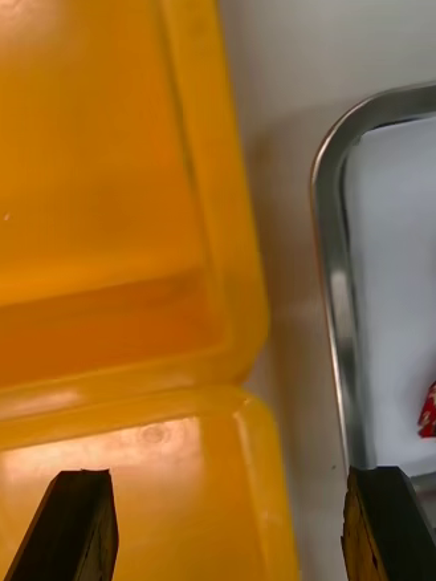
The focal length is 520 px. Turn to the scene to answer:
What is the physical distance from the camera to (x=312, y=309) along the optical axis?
10.79 inches

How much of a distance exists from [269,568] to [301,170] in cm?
18.9

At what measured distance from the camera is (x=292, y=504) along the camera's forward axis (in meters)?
0.336

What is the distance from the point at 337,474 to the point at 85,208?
21.6cm

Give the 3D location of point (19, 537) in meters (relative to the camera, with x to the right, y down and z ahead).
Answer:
(-0.120, 0.149, 0.332)

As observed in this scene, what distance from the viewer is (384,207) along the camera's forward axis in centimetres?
24.8

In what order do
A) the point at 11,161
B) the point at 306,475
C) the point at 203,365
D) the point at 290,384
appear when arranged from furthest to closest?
1. the point at 306,475
2. the point at 290,384
3. the point at 11,161
4. the point at 203,365

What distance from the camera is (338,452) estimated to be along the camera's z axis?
31.7cm

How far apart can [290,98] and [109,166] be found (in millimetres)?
88

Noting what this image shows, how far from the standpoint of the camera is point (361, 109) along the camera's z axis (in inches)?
7.91

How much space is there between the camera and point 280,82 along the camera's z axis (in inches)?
8.78

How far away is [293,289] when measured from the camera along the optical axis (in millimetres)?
269

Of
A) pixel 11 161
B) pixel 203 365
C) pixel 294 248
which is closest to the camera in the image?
pixel 203 365

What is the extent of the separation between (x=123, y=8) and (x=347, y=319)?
169 mm

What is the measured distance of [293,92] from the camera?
8.85 inches

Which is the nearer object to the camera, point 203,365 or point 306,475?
point 203,365

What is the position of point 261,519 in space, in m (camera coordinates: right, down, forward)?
(0.020, 0.103, 0.245)

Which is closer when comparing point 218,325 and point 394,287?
point 218,325

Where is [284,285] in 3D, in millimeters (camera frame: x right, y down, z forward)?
(34, -3, 267)

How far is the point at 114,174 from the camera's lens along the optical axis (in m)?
0.236

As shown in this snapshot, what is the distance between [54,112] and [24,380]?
0.113 m

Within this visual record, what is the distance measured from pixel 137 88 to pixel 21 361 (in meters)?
0.126

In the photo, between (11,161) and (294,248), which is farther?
(294,248)
